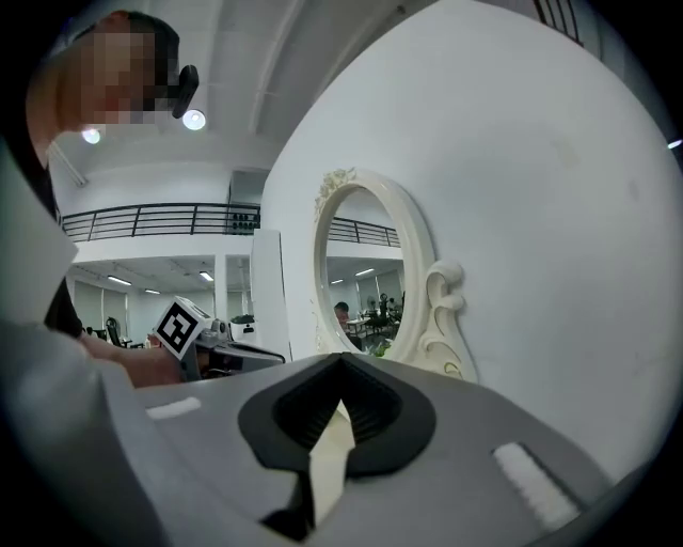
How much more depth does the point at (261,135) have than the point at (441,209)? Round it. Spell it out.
Three hundred forty-six centimetres.
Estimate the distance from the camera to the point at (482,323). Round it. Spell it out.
Twenty-three centimetres.
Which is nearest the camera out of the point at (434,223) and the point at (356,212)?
The point at (434,223).
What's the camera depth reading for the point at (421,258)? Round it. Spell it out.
Twenty-nine centimetres.
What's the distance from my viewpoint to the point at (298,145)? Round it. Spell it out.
One hundred fourteen centimetres.
